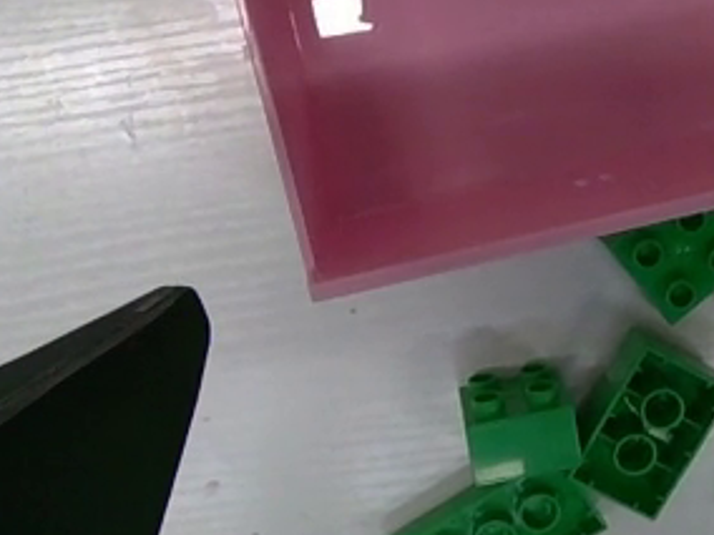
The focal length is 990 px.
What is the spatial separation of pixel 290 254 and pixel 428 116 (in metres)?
0.058

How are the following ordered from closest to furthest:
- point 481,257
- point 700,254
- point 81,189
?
1. point 481,257
2. point 700,254
3. point 81,189

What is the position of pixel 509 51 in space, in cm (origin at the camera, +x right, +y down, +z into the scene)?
(4.4, -6.3, 28.1)

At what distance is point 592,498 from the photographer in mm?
314

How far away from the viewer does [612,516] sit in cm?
31.7

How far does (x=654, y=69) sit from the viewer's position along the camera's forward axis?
11.04 inches

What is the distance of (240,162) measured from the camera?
29.5cm

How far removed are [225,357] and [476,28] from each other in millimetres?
124

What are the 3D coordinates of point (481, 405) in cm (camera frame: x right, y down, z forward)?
(3.6, 3.9, 28.3)

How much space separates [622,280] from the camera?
29.8 centimetres

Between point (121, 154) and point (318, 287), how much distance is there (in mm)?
99

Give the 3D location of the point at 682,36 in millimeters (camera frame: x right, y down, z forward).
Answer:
(95, -68, 278)

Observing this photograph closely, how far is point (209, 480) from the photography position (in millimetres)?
319

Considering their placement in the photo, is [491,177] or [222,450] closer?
[491,177]

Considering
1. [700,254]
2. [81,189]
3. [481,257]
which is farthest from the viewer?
[81,189]

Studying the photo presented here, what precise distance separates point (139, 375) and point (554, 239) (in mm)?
112

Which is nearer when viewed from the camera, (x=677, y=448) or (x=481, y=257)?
(x=481, y=257)

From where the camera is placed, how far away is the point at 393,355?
1.006 ft

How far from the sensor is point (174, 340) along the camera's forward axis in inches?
5.84

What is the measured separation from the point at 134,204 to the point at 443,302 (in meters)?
0.095

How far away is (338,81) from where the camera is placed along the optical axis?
0.285 metres

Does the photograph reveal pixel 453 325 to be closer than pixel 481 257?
No

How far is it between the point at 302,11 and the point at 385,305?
0.090 metres
